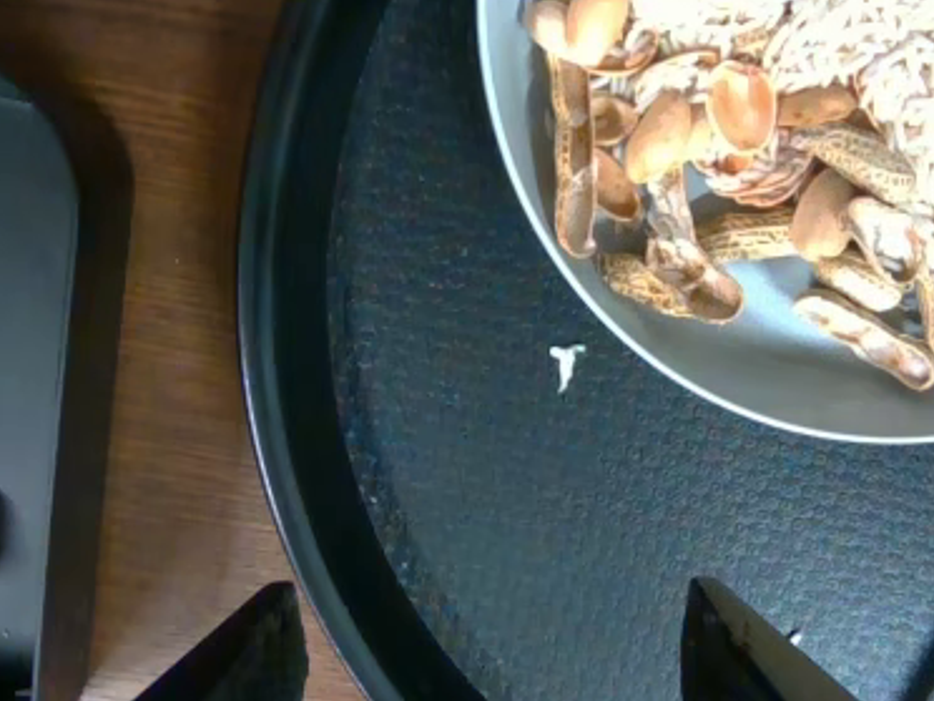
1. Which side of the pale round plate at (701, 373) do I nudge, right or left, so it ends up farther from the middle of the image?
Left
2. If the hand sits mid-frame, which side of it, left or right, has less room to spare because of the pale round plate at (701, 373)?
Right
